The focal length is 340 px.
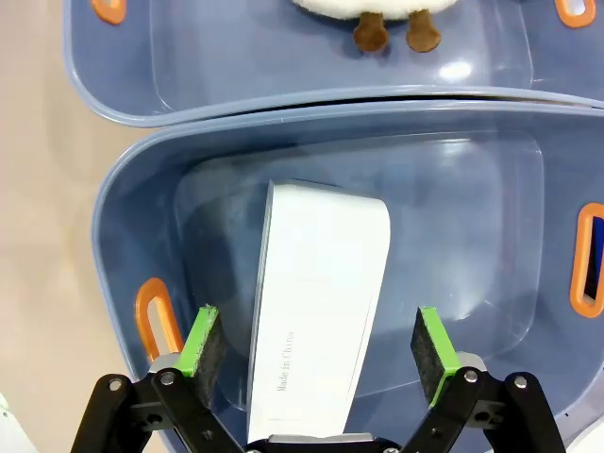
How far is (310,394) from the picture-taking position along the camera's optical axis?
141 mm

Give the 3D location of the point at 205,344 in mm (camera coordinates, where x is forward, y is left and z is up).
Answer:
(115, 35, -40)

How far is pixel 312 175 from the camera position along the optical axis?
197mm

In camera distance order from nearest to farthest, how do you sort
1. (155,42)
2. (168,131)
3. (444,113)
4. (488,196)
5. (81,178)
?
(168,131), (444,113), (155,42), (81,178), (488,196)

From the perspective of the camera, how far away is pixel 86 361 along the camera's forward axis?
0.703 ft

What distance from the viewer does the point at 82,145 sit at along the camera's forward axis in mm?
183

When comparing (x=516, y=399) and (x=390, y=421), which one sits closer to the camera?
(x=516, y=399)

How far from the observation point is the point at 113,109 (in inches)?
3.81

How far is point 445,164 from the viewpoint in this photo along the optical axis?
0.206m

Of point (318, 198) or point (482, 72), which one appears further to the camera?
point (482, 72)

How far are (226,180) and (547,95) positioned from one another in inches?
6.79

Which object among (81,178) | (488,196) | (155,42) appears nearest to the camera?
(155,42)

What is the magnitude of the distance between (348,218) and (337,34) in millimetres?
124

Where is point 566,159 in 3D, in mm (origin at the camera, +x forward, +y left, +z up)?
(185, -184, 51)

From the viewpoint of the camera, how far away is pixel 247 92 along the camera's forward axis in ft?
0.593

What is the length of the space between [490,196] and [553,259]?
0.078 m

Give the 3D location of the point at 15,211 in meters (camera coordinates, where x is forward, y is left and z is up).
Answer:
(0.184, 0.207, 0.015)

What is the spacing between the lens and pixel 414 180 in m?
0.206

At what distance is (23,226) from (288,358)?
20.9cm

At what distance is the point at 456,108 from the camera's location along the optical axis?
110 millimetres

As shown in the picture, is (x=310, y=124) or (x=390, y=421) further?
(x=390, y=421)

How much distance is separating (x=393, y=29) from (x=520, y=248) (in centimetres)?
18.3

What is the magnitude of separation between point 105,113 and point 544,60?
10.43 inches
